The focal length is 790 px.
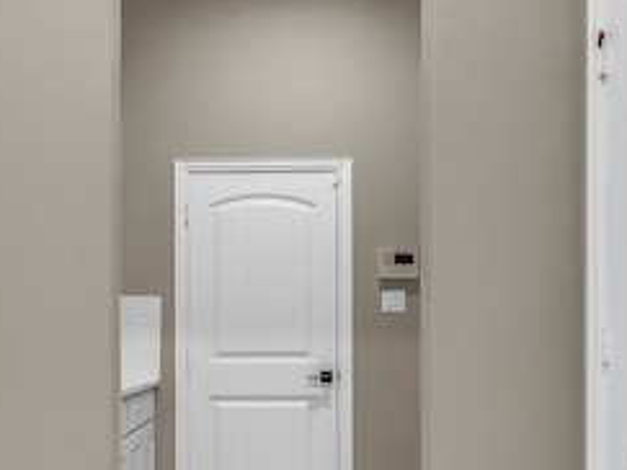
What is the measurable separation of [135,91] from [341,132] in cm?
109

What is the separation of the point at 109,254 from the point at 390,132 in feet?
7.84

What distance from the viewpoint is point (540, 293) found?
2.16 m

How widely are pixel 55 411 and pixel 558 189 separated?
4.83 feet

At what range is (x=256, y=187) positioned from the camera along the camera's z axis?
4.15 m

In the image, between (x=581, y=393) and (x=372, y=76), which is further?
(x=372, y=76)

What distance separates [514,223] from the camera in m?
2.18

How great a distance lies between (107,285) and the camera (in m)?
2.11

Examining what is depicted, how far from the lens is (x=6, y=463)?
202 centimetres

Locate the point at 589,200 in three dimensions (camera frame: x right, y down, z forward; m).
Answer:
(0.69, -0.08, 2.11)

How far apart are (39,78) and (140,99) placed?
6.64ft

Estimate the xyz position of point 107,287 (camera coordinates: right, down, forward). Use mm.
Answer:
(-565, 147, 2109)

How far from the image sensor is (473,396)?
2.12 metres

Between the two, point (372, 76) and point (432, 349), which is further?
point (372, 76)

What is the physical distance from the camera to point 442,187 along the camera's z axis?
2.18 meters

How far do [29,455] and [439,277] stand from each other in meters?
1.21

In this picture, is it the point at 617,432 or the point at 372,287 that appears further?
the point at 372,287

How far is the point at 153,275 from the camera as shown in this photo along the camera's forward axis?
4098 mm

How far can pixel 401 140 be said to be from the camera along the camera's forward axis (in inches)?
167

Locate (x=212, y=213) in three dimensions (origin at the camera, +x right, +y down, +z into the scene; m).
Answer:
(-0.53, -0.10, 4.13)

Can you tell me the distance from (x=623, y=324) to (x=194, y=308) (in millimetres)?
2552
